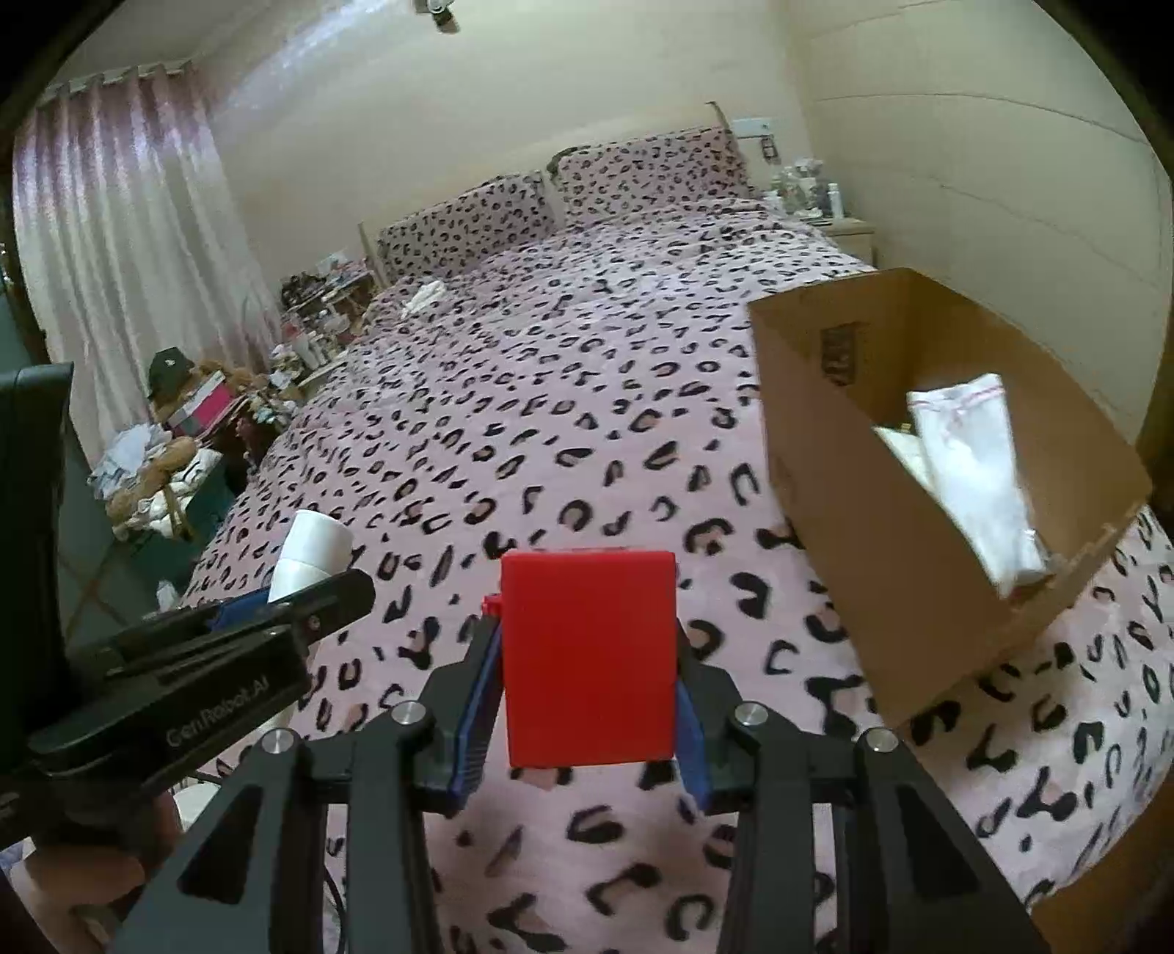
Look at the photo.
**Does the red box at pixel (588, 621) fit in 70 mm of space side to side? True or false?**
True.

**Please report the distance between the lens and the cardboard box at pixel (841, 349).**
267 mm.

